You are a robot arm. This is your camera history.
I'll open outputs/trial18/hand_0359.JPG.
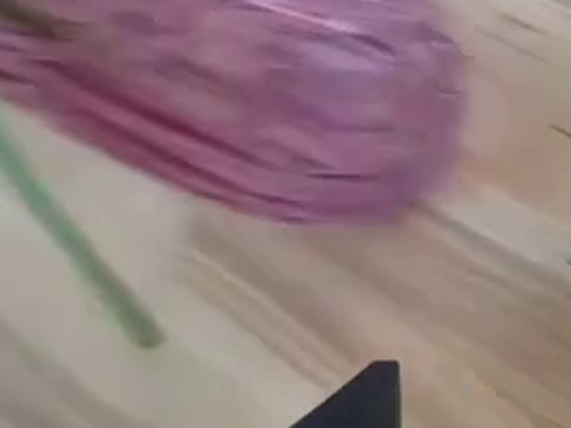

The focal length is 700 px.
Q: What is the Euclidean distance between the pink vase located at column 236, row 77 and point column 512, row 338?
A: Estimated: 11.2 centimeters.
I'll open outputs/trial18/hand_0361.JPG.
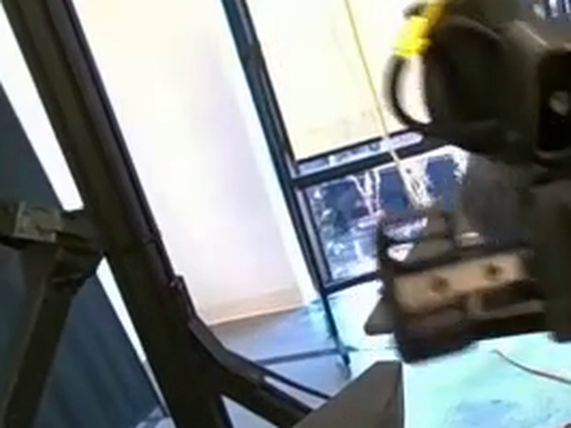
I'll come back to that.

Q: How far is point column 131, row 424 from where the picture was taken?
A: It's about 296.3 centimeters away.
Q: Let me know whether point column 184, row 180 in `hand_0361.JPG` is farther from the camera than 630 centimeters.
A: Nope.
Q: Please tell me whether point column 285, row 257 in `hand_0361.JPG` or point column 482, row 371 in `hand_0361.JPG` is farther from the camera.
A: Point column 285, row 257 in `hand_0361.JPG` is further.
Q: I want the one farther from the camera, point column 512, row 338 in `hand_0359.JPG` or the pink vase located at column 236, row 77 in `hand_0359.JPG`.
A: The pink vase located at column 236, row 77 in `hand_0359.JPG` is the farther one.
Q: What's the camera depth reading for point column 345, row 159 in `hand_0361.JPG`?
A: About 295.3 centimeters.
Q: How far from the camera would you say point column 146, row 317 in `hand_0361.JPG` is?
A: 56.8 centimeters or so.
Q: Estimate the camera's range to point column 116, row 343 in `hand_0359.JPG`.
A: Maybe 24.5 centimeters.
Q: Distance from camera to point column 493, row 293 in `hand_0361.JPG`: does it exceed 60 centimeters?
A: Nope.
